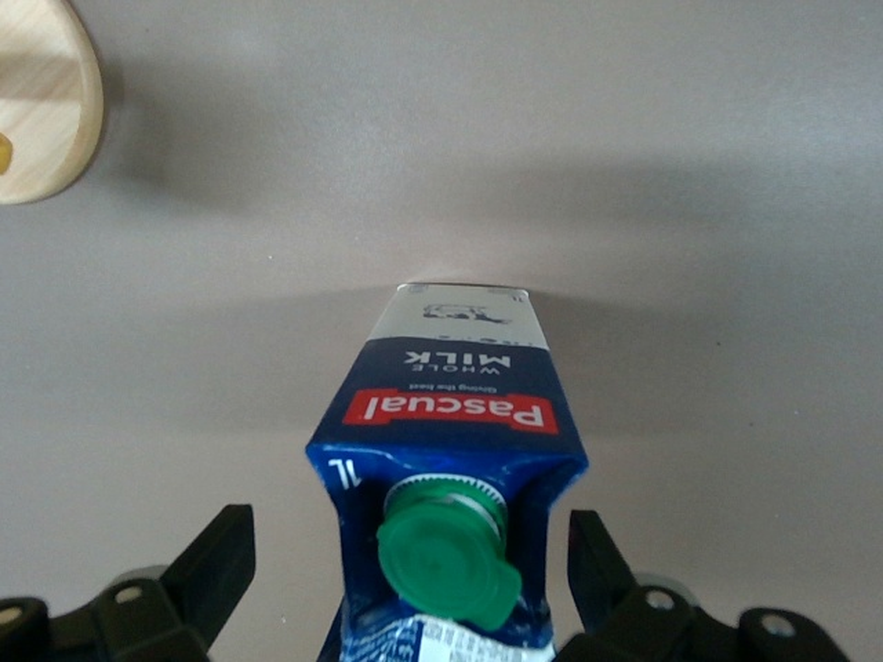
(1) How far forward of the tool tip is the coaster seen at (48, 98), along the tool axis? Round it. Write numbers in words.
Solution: Thirteen centimetres
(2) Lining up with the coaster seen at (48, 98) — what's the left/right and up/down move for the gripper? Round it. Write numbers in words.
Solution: Twenty centimetres left, eighteen centimetres up
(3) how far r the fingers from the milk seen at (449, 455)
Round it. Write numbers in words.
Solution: Five centimetres
